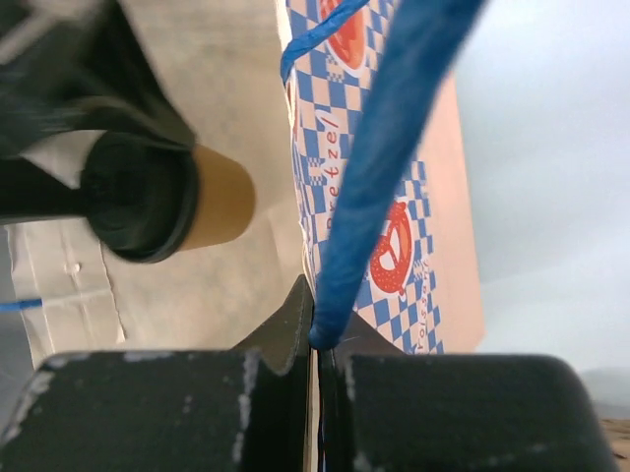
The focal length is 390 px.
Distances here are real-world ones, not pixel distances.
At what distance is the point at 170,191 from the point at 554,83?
0.429m

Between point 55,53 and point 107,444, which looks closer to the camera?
point 107,444

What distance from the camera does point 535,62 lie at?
42.8 cm

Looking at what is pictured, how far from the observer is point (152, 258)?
222 millimetres

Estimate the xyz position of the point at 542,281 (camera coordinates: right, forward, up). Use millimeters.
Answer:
(253, 422, -56)

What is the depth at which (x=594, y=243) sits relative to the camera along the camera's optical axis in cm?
41.8

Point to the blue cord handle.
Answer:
[384,147]

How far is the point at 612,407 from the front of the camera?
412 millimetres

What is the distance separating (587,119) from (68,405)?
1.712 ft

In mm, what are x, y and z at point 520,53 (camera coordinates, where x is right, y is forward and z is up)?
(231, 430, 197)

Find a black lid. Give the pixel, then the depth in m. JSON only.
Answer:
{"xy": [138, 197], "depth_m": 0.211}

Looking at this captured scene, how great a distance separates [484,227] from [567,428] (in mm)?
436

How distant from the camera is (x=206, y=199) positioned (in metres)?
0.227

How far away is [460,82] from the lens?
0.437 metres

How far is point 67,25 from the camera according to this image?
0.124 meters

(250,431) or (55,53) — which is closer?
(250,431)

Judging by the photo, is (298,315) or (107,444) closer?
(107,444)

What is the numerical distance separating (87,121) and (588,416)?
14.2cm

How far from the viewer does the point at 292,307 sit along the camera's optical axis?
108 millimetres
